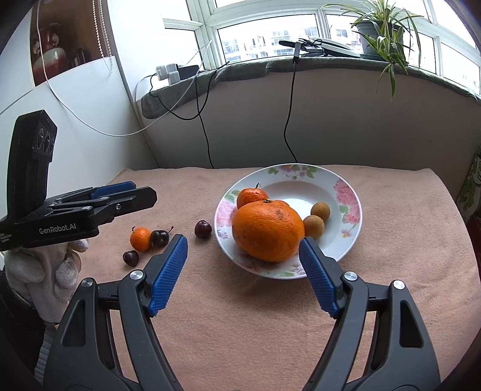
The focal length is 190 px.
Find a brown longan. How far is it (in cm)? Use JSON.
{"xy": [319, 209], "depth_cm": 20.5}
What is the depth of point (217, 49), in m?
0.943
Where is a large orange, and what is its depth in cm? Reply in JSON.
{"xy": [268, 228], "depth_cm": 15.2}
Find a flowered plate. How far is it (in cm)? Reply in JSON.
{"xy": [301, 185], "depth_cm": 25.9}
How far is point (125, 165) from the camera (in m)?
0.522
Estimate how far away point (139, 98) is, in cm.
51.1
